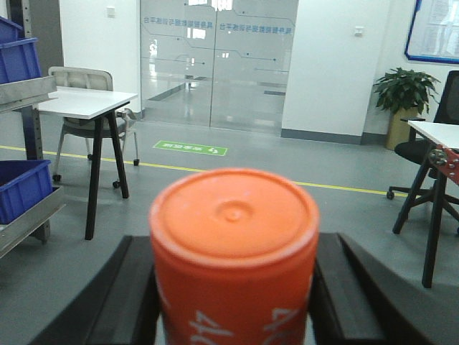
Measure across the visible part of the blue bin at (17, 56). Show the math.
Real size ≈ 15.3 cm
Edges: (16, 41), (21, 80)
Apparent size = √((21 − 16)² + (80 − 41)²) = 39 px
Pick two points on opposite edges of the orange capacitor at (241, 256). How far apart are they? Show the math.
Real size ≈ 3.6 cm
Edges: (155, 256), (314, 256)
Apparent size = 314 − 155 = 159 px
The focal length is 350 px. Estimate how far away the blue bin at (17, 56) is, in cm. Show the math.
Distance from the camera = focal length × real size ÷ apparent size = 350 × 15.3 ÷ 39 = 137.3 cm
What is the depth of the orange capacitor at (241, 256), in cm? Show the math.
Distance from the camera = focal length × real size ÷ apparent size = 350 × 3.6 ÷ 159 = 7.9 cm
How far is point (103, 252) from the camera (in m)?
1.93
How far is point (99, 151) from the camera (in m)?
2.03
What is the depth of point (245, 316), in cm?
7.5
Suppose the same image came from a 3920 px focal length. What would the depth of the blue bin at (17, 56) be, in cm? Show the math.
Distance from the camera = focal length × real size ÷ apparent size = 3920 × 15.3 ÷ 39 = 1537.8 cm
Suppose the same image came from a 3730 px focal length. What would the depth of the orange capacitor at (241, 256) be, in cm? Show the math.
Distance from the camera = focal length × real size ÷ apparent size = 3730 × 3.6 ÷ 159 = 84.5 cm
